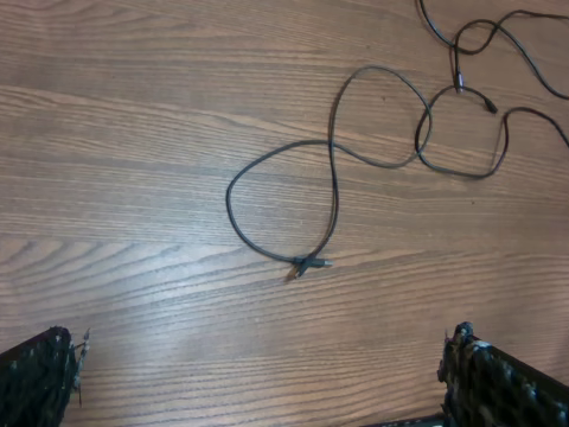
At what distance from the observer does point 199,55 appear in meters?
0.474

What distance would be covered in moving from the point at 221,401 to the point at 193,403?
0.028 m

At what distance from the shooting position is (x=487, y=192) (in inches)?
23.81

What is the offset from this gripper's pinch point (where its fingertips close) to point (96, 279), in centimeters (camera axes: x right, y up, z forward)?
(-18.1, -3.2, 27.8)

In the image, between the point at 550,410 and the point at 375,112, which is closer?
the point at 550,410

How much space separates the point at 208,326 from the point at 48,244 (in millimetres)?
179

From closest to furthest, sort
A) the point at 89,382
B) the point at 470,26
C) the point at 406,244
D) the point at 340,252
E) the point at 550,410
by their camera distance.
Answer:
1. the point at 550,410
2. the point at 89,382
3. the point at 340,252
4. the point at 406,244
5. the point at 470,26

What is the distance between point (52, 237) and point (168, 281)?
12.1cm

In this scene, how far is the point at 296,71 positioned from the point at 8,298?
424 mm

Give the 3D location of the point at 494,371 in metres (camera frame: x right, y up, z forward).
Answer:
(0.043, -0.032, 0.080)

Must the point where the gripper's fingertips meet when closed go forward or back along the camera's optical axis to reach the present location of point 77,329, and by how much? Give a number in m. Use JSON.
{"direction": "forward", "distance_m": 0.262}

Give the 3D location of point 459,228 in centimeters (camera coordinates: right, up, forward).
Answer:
(25.2, -2.1, 56.7)

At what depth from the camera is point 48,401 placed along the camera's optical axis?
8.2 centimetres

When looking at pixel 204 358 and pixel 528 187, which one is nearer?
pixel 204 358

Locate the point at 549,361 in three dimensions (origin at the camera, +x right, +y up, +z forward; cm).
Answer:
(38.5, -21.5, 57.3)

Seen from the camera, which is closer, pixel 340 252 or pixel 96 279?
pixel 96 279

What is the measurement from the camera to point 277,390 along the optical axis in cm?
41.7

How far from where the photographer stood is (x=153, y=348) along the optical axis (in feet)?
1.244

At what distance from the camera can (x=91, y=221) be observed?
38.4cm

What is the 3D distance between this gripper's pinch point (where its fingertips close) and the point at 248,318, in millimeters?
339

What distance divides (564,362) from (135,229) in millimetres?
635

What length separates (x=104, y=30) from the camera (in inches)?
17.13

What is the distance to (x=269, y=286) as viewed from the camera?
440mm

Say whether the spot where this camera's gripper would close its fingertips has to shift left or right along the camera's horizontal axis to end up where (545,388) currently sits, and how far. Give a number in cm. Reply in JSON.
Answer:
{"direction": "right", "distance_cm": 5.1}

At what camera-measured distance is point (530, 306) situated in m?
0.584

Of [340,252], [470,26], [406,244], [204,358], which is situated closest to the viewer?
[204,358]

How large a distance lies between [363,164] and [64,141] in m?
0.364
